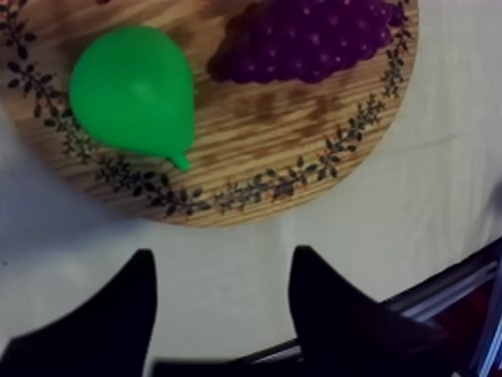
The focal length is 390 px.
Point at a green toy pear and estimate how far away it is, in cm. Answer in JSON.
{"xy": [130, 92], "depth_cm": 20.1}
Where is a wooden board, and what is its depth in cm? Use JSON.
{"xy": [290, 133], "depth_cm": 27.7}
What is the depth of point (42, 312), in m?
0.27
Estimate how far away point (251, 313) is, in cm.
31.3
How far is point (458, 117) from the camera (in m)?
0.33
